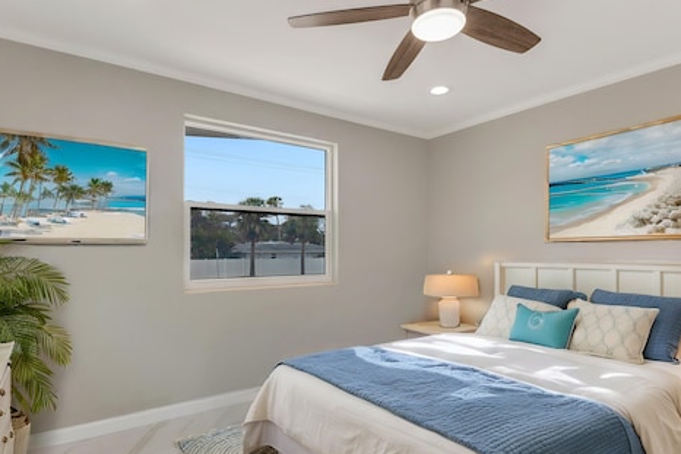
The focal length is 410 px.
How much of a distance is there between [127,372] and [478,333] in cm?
268

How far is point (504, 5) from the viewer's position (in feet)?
7.73

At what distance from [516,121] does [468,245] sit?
4.10 ft

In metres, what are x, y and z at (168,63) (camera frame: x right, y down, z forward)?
(-1.22, -1.15, 3.01)

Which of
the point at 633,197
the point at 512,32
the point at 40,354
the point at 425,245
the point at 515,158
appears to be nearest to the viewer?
the point at 512,32

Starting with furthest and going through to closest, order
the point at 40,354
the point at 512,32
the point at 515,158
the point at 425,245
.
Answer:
the point at 425,245, the point at 515,158, the point at 40,354, the point at 512,32

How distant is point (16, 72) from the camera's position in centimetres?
261

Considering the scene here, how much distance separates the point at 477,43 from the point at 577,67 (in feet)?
3.08

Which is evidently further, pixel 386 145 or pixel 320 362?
pixel 386 145

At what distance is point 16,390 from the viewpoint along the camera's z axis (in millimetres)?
2379

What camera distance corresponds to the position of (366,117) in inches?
165

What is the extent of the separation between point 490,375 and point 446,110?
2.66 meters

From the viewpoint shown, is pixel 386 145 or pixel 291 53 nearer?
pixel 291 53

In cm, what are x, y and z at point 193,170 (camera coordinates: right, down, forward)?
(-119, -45, 335)

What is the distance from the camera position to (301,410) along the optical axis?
203cm

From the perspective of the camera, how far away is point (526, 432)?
1.47 m

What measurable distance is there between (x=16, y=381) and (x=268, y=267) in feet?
6.32

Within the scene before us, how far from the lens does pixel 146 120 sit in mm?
3029

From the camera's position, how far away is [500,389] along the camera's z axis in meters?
1.94

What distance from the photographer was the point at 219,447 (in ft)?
8.39

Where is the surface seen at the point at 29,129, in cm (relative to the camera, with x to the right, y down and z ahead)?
(-195, -61, 262)

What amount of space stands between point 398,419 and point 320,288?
7.40 feet

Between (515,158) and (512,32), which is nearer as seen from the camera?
(512,32)
